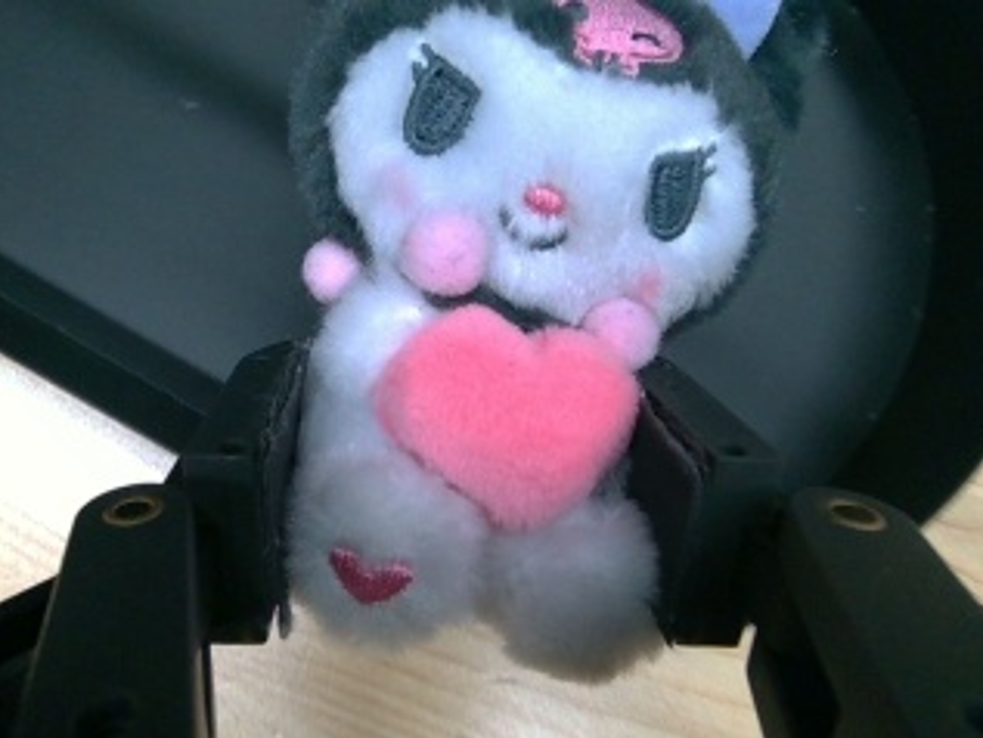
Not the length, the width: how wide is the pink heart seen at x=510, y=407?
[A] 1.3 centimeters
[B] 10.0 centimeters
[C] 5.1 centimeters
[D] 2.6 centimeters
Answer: [D] 2.6 centimeters
